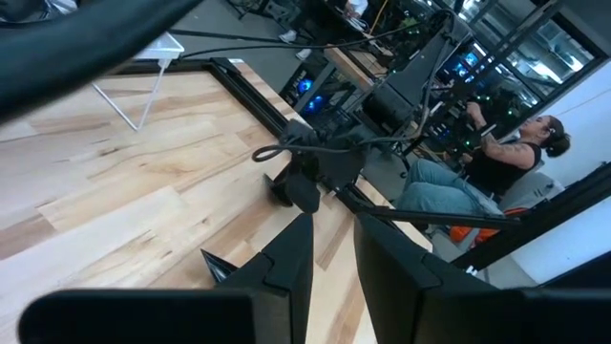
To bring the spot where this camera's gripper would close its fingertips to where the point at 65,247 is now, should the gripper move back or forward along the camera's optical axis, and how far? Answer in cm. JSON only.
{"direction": "forward", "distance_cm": 20.9}

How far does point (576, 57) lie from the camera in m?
3.078

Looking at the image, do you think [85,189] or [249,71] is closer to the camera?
[85,189]

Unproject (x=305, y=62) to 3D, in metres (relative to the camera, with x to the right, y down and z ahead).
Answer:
(-0.014, -1.019, 2.792)

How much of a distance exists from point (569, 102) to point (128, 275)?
414.8cm

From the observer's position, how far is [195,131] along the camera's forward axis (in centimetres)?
57.3

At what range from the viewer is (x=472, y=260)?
0.647 meters

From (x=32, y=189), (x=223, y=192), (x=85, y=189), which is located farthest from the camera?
(x=223, y=192)

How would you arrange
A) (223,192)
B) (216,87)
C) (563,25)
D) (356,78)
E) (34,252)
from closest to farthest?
(34,252) < (223,192) < (216,87) < (356,78) < (563,25)

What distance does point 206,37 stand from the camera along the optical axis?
3.041 metres

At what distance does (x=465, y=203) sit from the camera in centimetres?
194.6

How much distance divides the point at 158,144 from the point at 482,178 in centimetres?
229.2

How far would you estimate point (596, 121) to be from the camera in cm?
309.4

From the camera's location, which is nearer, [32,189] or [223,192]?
[32,189]

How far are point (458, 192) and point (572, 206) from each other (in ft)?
5.088

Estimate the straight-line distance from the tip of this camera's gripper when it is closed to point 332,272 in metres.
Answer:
0.460

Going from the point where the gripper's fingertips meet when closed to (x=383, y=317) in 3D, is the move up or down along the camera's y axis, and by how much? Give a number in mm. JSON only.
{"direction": "down", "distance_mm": 17}

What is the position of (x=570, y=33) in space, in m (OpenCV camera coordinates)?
(2.635, -1.417, 3.068)

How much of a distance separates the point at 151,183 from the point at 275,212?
0.211m

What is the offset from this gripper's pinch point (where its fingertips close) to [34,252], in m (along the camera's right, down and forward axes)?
(-0.278, 0.057, 0.191)

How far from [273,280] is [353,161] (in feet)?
1.295

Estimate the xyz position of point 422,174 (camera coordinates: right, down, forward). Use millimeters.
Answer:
(865, -8, 2326)

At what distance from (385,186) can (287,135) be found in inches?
109.11

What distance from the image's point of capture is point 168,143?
51.0cm

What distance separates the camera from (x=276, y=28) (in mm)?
4754

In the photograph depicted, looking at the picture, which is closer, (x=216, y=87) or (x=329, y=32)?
(x=216, y=87)

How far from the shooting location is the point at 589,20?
117.81 inches
